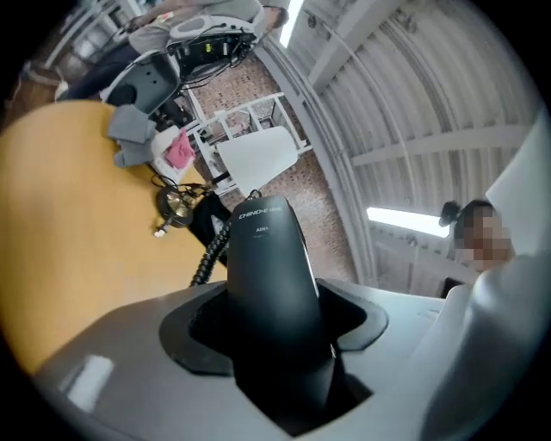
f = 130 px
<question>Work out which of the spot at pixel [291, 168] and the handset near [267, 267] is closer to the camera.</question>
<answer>The handset near [267, 267]</answer>
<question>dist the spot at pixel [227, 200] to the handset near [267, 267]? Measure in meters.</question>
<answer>2.4 m</answer>
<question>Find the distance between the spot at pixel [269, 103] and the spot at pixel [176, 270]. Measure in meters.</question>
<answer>3.0 m</answer>
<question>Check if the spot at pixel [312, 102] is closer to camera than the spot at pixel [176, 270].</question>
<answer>Nope</answer>
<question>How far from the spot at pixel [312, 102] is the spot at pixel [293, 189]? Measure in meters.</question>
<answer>1.7 m</answer>
